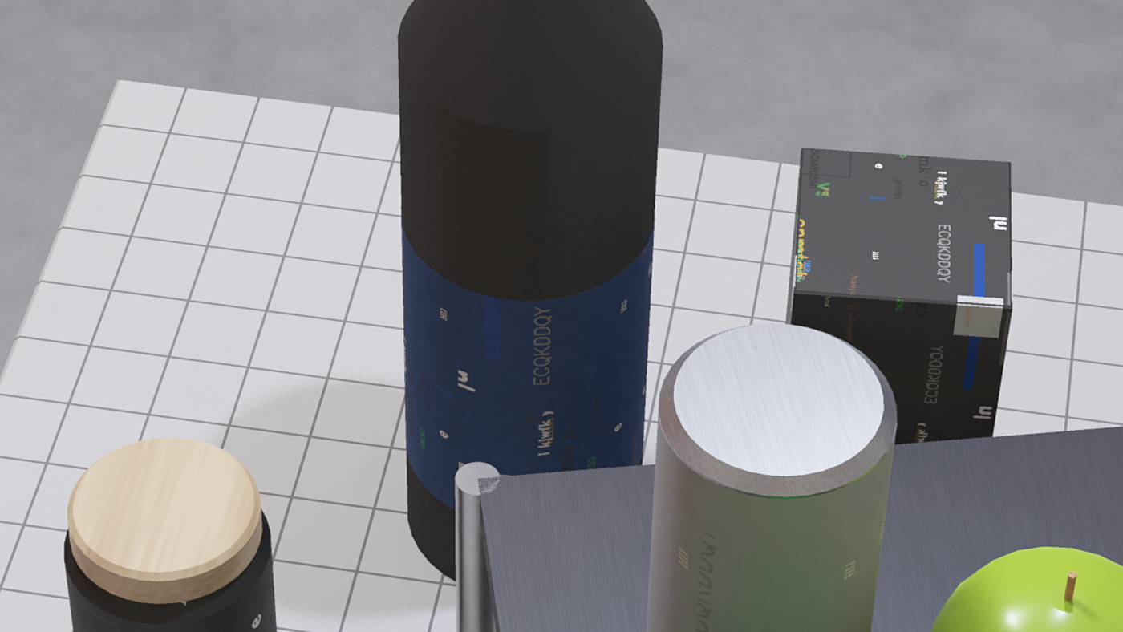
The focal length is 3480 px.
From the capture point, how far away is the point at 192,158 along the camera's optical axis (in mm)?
1452

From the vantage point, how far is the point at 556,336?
1189 millimetres

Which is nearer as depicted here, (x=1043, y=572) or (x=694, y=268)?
(x=1043, y=572)

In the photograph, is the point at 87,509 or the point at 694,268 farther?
the point at 694,268

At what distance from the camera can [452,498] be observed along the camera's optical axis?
49.54 inches

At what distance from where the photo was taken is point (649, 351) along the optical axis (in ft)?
4.516

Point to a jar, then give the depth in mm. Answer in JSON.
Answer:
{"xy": [168, 543], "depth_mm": 1114}

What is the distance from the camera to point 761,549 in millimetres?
955

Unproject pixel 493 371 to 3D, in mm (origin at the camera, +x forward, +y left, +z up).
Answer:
(1202, 23, -19)

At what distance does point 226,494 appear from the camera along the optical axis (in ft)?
3.704

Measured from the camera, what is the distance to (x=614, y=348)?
1209mm

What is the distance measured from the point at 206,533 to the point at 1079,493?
0.278m

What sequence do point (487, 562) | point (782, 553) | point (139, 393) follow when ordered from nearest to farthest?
point (782, 553) → point (487, 562) → point (139, 393)

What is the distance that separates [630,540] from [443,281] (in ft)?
0.466

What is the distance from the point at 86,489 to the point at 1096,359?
444 millimetres

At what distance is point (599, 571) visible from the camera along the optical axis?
107.5 centimetres

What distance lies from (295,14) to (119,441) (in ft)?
4.012

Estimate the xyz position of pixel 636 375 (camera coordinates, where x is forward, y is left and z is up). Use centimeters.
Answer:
(123.6, -2.7, -2.1)
